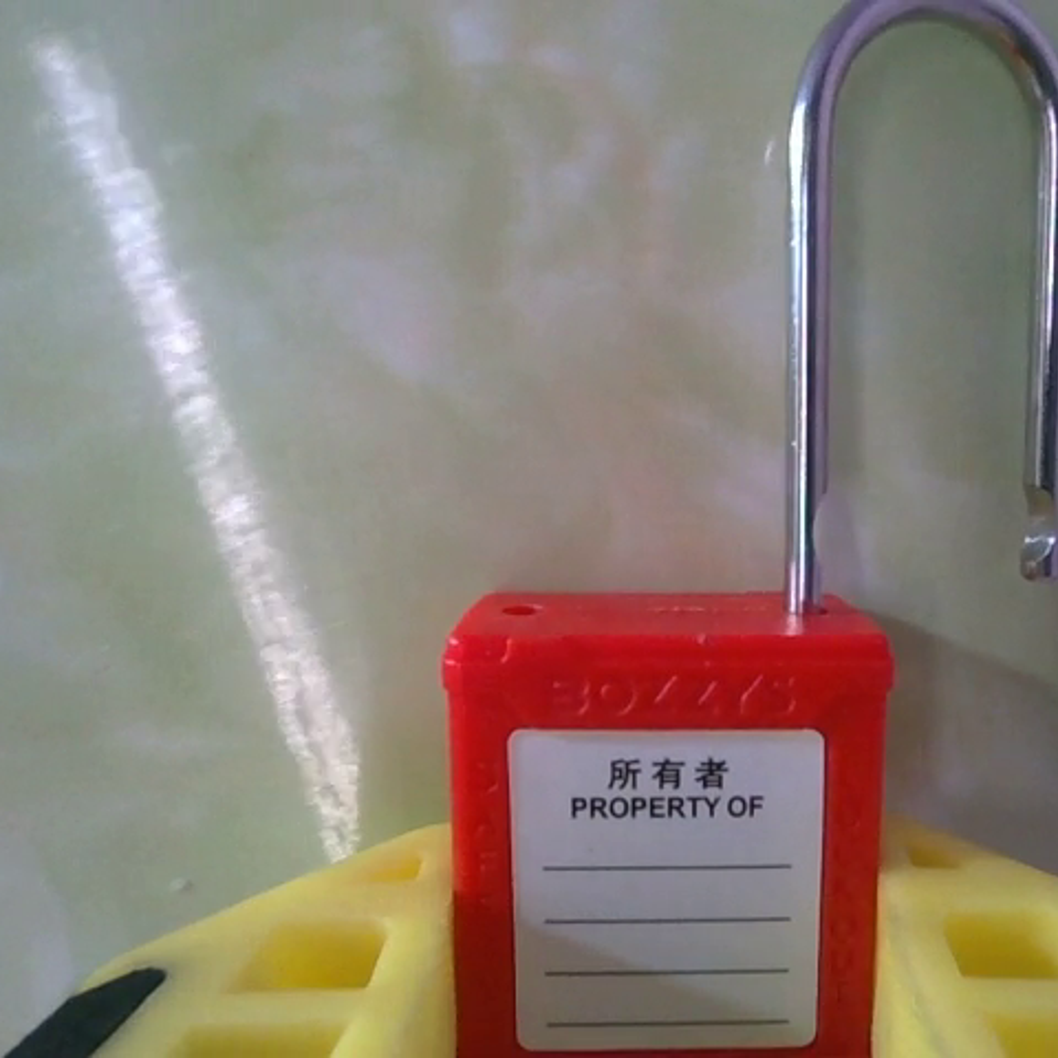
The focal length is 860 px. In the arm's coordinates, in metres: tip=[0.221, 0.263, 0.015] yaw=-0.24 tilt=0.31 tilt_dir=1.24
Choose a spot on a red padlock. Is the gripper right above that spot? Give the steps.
Red padlock: at (668, 849)
Spot straight below the gripper: (661, 866)
Error right in the picture: about 0.000 m
Error up in the picture: about 0.011 m
Picture right, in the arm's axes = (cos(yaw), sin(yaw)) = (cos(-0.24), sin(-0.24)) = (0.971, -0.238)
Picture up, in the arm's axes = (-sin(yaw), cos(yaw)) = (0.238, 0.971)
Move = error right * picture right + error up * picture up = 0.000 * (0.971, -0.238) + 0.011 * (0.238, 0.971) = (0.003, 0.011) m
Target = tip + move = (0.221, 0.263) + (0.003, 0.011) = (0.224, 0.274) m
Distance to move = sqrt(0.003^2 + 0.011^2) = 0.011 m
Lined up (within 0.02 m)? 0.011 < 0.02, so yes
